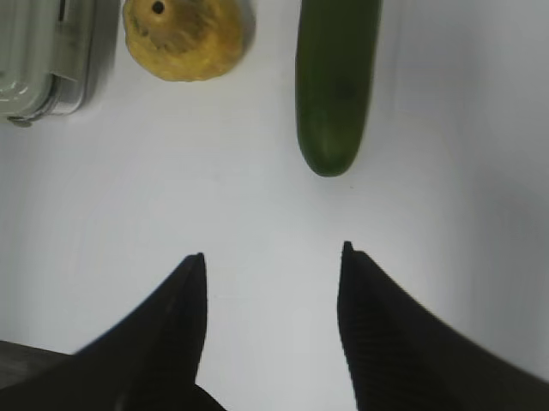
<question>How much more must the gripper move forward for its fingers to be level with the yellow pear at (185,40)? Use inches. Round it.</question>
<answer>About 6 in.</answer>
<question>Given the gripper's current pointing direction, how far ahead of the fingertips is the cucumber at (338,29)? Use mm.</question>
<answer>About 155 mm.</answer>
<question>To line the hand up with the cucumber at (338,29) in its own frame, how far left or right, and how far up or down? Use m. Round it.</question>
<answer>Right: 0.04 m, up: 0.06 m.</answer>
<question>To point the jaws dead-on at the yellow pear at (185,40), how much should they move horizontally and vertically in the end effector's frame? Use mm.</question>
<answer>Left: 45 mm, up: 52 mm.</answer>
